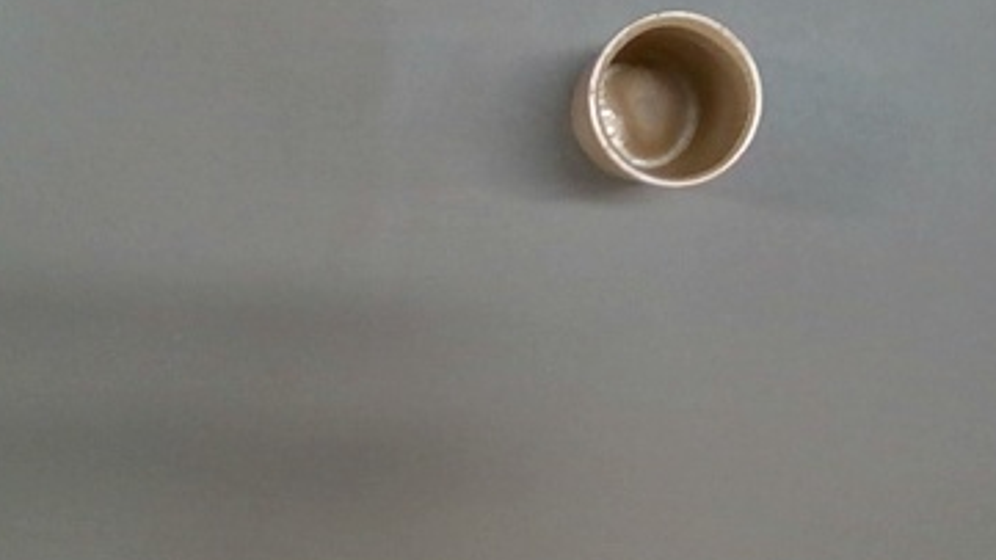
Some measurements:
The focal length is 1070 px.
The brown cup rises 9.3 cm from the table.
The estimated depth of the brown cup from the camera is 60.6 cm.
